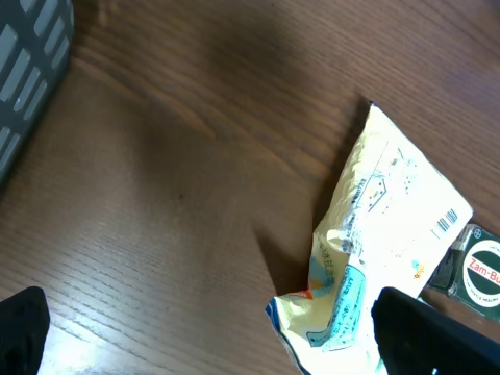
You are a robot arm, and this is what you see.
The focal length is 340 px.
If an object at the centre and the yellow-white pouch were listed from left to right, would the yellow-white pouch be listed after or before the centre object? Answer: After.
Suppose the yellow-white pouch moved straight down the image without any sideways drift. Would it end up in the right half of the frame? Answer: Yes.
